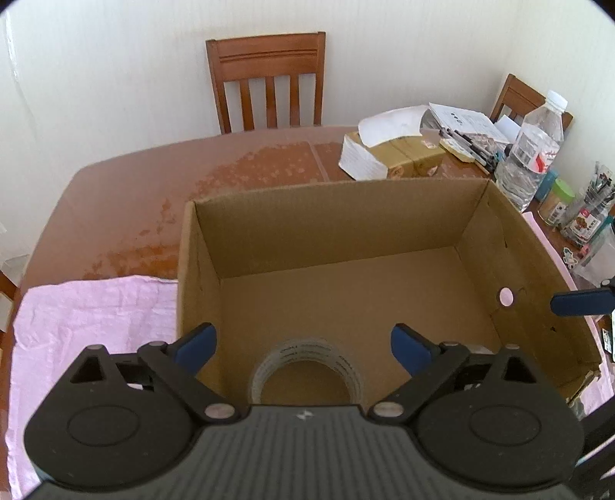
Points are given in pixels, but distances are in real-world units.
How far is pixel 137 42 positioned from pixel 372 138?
87.4cm

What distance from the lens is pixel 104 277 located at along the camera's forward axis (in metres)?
0.283

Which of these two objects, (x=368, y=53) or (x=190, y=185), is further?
(x=368, y=53)

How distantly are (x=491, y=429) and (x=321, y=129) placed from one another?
1.783 ft

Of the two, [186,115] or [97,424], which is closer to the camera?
[97,424]

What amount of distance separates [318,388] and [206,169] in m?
0.354

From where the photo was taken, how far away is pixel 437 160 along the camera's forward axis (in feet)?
1.264

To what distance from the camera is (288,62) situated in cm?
77.9

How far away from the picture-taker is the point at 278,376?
8.96 inches

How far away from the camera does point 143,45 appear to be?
627 mm

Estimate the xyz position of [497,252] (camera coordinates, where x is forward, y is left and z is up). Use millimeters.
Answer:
(253, -203, 6)

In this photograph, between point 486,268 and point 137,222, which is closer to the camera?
point 486,268

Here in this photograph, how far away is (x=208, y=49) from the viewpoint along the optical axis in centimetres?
67.3

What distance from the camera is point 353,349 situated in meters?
0.246

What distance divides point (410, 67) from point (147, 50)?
96.5cm

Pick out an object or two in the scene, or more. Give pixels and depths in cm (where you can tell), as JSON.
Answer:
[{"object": "open cardboard box", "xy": [384, 200], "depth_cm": 24.2}, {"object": "clear tape roll", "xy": [307, 369]}, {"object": "pink cloth", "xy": [92, 312], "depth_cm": 24.8}]

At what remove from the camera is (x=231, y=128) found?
881 mm

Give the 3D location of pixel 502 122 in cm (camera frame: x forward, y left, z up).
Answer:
(92.9, -86.7, 59.6)
